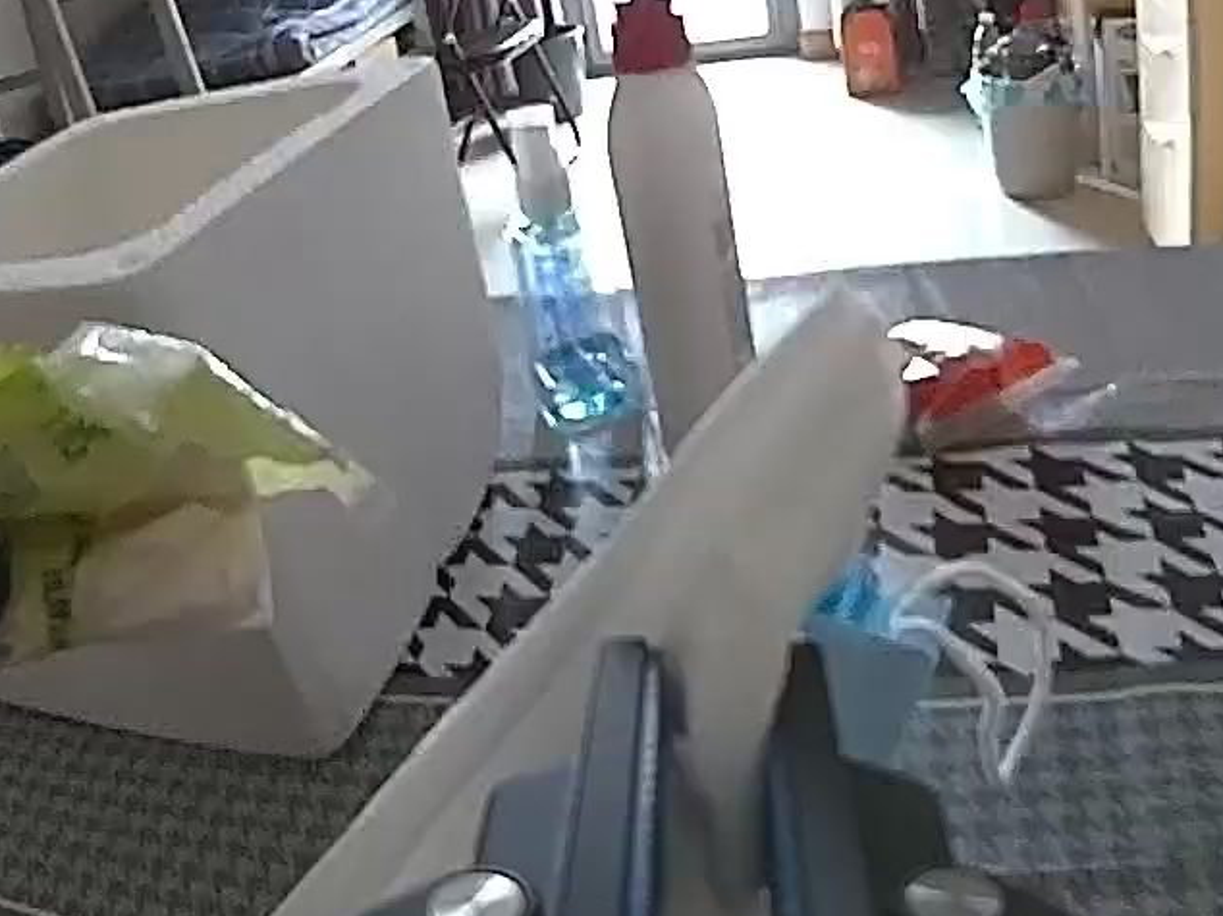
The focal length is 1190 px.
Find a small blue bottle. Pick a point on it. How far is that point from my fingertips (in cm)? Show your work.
Where the fingertips would meet: pixel (716, 698), depth ≈ 12.9 cm
Small blue bottle: pixel (581, 367), depth ≈ 47.2 cm
Ahead = object depth - fingertip depth = 47.2 - 12.9 = 34.3 cm
Right of the fingertips ≈ -5.1 cm
Down from the fingertips ≈ -3.8 cm
Straight-line distance = sqrt(ahead^2 + right^2 + down^2) = sqrt(34.3^2 + (-5.1)^2 + (-3.8)^2) = 34.9 cm
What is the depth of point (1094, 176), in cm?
255.8
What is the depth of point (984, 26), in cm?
290.9
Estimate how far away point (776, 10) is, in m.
3.882
